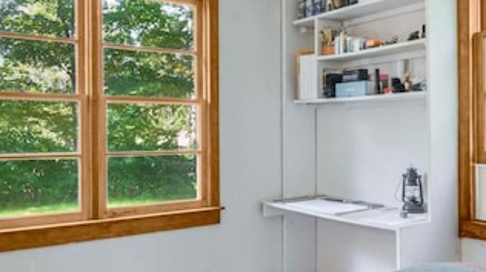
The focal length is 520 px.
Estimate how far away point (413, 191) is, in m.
3.035
